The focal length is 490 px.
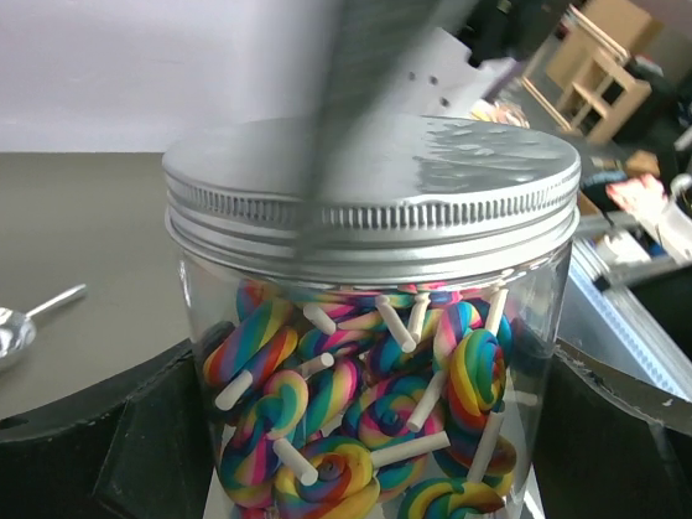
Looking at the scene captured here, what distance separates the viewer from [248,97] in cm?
72.1

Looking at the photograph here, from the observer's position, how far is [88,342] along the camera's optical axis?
18.40 inches

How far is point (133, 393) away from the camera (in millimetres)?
92

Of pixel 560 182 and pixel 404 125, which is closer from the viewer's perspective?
pixel 560 182

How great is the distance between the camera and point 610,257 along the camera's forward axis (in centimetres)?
91.0

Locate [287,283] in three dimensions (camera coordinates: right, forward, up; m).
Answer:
(-0.009, 0.075, -0.004)

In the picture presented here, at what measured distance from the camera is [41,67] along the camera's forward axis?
0.565 m

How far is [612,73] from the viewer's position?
11.666 ft

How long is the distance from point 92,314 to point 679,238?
1.051 m

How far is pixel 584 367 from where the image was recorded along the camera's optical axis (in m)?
0.101

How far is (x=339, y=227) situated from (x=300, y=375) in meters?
0.030

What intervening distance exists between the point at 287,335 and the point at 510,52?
329 millimetres

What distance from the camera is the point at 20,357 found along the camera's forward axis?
436mm

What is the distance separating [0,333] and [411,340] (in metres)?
0.460

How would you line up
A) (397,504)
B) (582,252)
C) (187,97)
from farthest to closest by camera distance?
(582,252)
(187,97)
(397,504)

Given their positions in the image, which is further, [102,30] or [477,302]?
[102,30]

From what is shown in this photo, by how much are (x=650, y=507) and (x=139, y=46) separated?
2.202 ft

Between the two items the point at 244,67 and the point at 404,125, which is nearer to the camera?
the point at 404,125

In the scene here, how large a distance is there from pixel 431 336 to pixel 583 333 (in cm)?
75.6

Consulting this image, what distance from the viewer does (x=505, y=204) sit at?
68 mm

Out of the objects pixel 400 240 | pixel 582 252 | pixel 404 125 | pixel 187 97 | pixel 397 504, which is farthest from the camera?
pixel 582 252

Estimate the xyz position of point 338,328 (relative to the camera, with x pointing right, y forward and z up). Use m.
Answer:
(-0.001, 0.078, -0.011)

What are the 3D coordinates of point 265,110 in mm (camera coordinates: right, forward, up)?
(-123, 753, 228)
